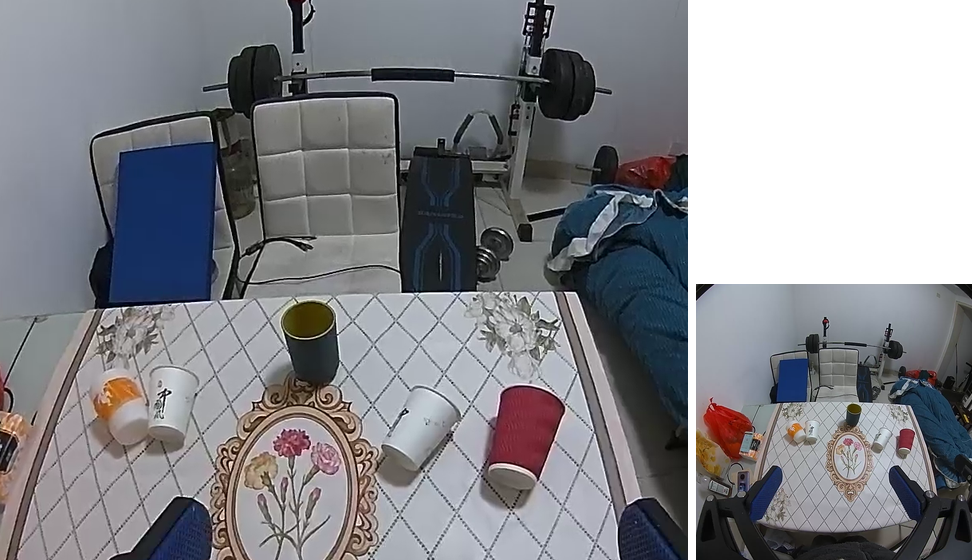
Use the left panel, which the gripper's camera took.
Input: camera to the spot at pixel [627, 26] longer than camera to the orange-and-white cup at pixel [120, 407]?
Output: Yes
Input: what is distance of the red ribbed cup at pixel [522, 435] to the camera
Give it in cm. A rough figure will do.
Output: 51 cm
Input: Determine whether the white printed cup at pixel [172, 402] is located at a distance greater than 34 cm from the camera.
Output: Yes
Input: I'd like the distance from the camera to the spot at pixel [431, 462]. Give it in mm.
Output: 565 mm
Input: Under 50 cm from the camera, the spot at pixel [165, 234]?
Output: No
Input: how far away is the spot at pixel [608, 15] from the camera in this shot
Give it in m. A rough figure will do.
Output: 1.82 m
